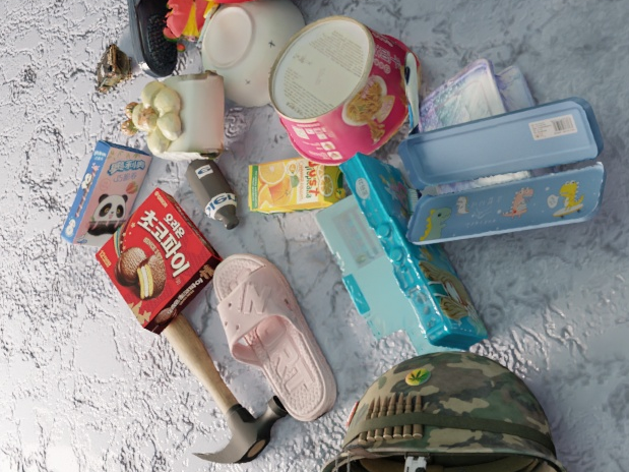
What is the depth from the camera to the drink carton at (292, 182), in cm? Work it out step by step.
Opposite edges: (248, 189), (342, 179)
Actual size parallel to the image plane ≈ 11.7 cm
Size in the image = √((342 - 248)² + (189 - 179)²) = 95 px
Focal length ≈ 930 px
Distance from the camera = focal length · actual size / size in the image = 930 · 11.7 / 95 = 114.5 cm
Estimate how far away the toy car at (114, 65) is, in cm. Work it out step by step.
Opposite edges: (110, 43), (110, 90)
Actual size parallel to the image plane ≈ 7.2 cm
Size in the image = 90 - 43 = 47 px
Distance from the camera = focal length · actual size / size in the image = 930 · 7.2 / 47 = 142.5 cm
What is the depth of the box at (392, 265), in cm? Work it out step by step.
Opposite edges: (354, 155), (465, 349)
Actual size parallel to the image plane ≈ 24.3 cm
Size in the image = √((465 - 354)² + (349 - 155)²) = 224 px
Distance from the camera = focal length · actual size / size in the image = 930 · 24.3 / 224 = 100.9 cm
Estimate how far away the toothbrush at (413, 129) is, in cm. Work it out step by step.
Opposite edges: (410, 50), (412, 205)
Actual size parallel to the image plane ≈ 16.8 cm
Size in the image = √((412 - 410)² + (205 - 50)²) = 155 px
Distance from the camera = focal length · actual size / size in the image = 930 · 16.8 / 155 = 100.8 cm
